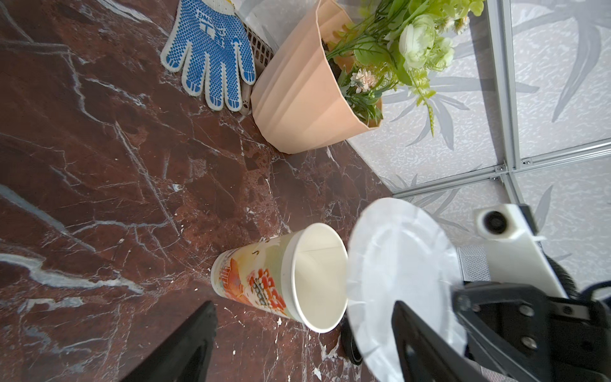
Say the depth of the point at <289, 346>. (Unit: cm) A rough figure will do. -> 36 centimeters
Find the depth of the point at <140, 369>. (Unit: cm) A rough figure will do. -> 6 centimeters
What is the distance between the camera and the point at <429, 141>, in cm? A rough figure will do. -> 70 centimeters
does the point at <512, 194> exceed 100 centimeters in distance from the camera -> no
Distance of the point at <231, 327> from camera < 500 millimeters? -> yes
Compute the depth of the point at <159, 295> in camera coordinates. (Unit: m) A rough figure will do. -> 0.24 meters
